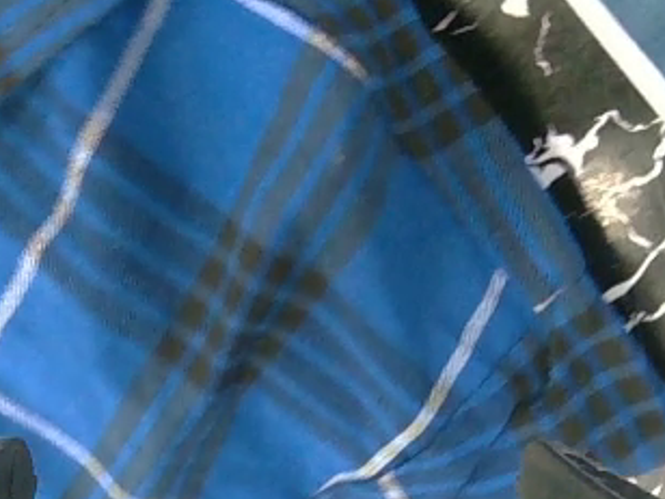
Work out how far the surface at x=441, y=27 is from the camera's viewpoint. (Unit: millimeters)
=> Approx. 215 mm
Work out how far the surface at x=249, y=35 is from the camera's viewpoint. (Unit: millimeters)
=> Approx. 187 mm
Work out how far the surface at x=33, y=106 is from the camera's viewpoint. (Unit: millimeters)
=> Approx. 192 mm
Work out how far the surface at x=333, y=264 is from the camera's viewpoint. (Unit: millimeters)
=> Approx. 195 mm
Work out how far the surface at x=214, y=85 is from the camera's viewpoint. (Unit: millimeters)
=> Approx. 189 mm
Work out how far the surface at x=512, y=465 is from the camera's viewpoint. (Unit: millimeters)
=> Approx. 215 mm
